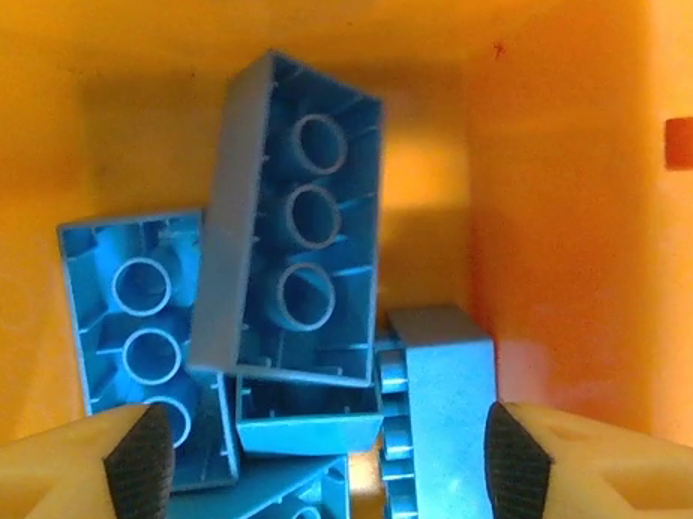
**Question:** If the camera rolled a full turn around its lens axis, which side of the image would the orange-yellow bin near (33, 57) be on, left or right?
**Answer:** left

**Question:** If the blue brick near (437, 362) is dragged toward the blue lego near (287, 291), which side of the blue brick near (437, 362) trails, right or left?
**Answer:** right

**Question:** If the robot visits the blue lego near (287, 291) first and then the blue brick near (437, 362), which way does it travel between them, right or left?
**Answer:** right

